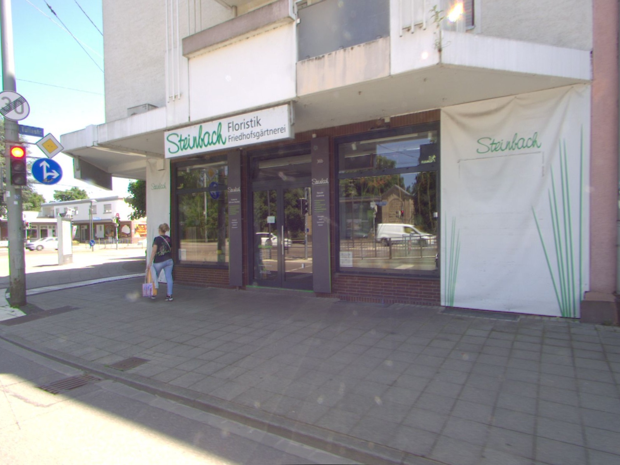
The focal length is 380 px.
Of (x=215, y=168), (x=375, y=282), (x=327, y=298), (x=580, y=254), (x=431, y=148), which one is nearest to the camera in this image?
(x=580, y=254)

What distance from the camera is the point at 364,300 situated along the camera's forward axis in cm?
717

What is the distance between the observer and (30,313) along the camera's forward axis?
305 inches

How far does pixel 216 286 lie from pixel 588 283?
7.47 meters

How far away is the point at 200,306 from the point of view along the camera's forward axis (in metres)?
7.34

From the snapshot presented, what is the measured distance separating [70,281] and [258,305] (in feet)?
26.0

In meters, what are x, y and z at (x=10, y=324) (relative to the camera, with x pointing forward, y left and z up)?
(6.92, 5.30, -1.57)

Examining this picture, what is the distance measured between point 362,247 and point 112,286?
7067 millimetres

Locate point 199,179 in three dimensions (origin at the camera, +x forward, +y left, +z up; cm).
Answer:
(1019, 291, 134)

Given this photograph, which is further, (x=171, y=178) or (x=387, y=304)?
(x=171, y=178)

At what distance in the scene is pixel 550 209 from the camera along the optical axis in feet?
18.2

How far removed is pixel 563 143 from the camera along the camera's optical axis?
545 centimetres

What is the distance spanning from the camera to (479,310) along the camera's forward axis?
6.05 metres

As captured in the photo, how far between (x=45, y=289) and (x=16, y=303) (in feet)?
7.79

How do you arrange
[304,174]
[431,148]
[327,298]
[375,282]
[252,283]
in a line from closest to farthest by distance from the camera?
[431,148]
[375,282]
[327,298]
[252,283]
[304,174]

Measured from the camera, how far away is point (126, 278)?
11953 millimetres

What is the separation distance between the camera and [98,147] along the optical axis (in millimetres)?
8877

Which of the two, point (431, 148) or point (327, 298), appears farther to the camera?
point (327, 298)

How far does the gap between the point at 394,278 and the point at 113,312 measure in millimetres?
5294

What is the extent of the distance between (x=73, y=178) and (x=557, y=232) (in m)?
9.88

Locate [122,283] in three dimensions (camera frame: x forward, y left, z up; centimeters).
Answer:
(1095, 531, -138)

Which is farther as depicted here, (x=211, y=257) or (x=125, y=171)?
(x=125, y=171)

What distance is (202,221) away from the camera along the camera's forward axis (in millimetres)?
10257
